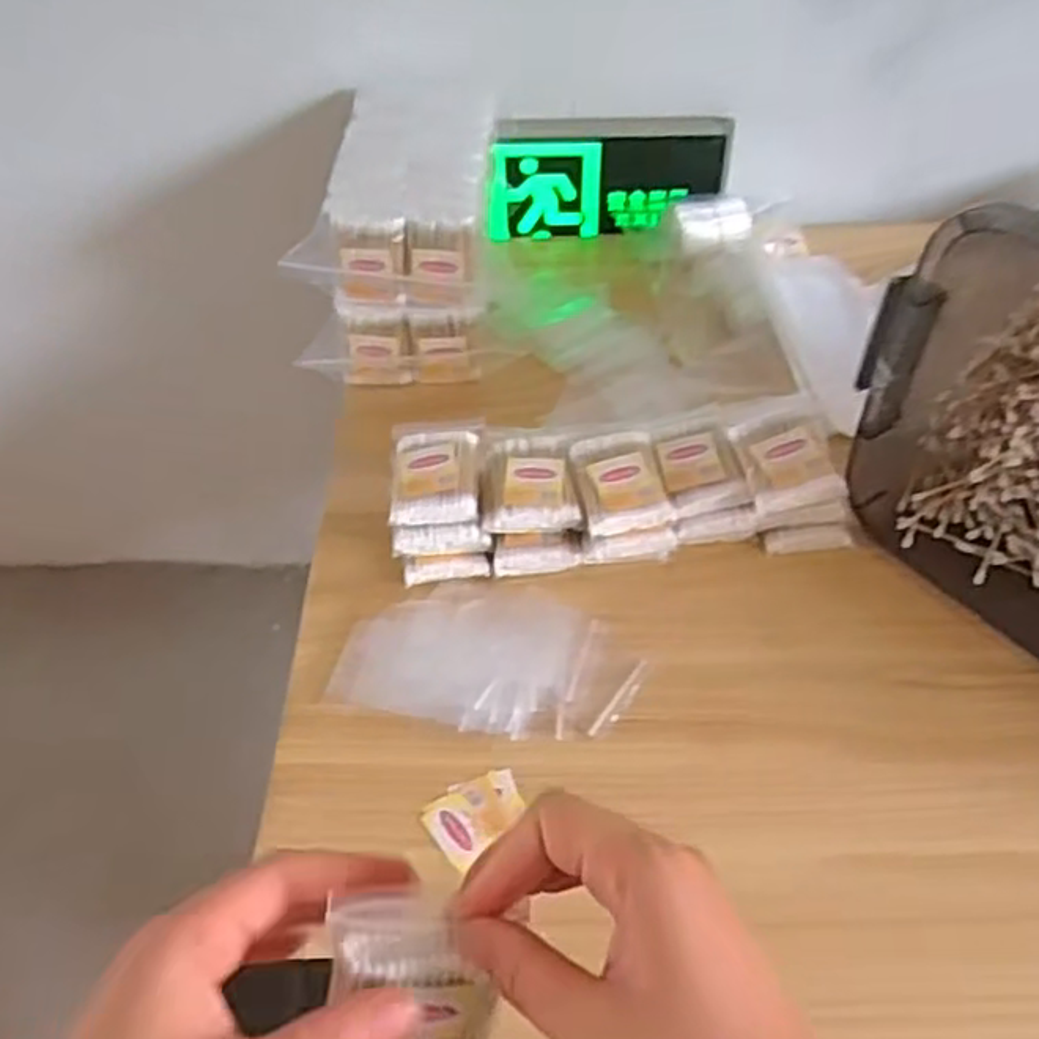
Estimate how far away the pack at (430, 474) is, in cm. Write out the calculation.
Endpoints: (435, 423), (435, 525)
Actual size ≈ 7.1 cm
Apparent size = 525 - 423 = 102 px
Focal length ≈ 1000 px
Depth = focal length · actual size / apparent size = 1000 · 7.1 / 102 = 69.6 cm
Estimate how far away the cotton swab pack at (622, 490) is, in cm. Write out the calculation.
Endpoints: (610, 434), (633, 533)
Actual size ≈ 6.9 cm
Apparent size = √((633 - 610)² + (533 - 434)²) = 102 px
Depth = focal length · actual size / apparent size = 1000 · 6.9 / 102 = 67.6 cm
